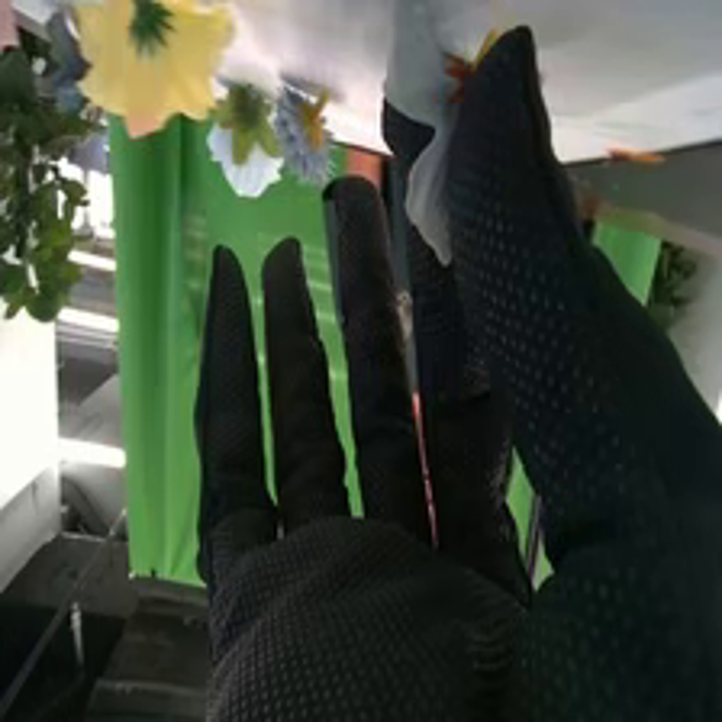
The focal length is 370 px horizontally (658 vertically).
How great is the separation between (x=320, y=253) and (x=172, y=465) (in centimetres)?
68.2

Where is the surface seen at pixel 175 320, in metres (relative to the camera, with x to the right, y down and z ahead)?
(-0.650, -0.073, 1.247)

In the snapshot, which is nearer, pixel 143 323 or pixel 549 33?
pixel 549 33

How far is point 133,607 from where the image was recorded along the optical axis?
7.783 ft

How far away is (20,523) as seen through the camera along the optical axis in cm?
235.4

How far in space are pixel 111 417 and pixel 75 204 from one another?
968mm

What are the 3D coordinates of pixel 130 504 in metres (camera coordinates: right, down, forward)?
(-0.838, 0.294, 1.294)

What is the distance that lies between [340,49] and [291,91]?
5.9cm

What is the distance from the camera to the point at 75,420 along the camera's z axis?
107.94 inches

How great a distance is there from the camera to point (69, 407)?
2800mm

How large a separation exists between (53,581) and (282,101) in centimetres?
311.7

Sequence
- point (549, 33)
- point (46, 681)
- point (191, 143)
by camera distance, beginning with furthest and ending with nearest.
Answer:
point (46, 681) → point (191, 143) → point (549, 33)

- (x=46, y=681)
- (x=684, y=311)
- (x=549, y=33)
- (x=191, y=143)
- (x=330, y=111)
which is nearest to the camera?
(x=549, y=33)

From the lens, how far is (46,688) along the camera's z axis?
6.588ft

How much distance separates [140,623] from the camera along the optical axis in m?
2.295

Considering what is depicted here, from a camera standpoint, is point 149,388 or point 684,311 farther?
point 684,311

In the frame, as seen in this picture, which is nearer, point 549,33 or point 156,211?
point 549,33

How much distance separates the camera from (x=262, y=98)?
0.226 m

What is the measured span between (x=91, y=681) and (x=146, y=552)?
123.5 centimetres

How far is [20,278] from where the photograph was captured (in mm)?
2224

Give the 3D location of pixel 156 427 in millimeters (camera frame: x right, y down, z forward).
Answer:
(-737, 136, 1281)

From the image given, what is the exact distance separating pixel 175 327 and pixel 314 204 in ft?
1.751

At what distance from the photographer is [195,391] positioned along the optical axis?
4.214 ft
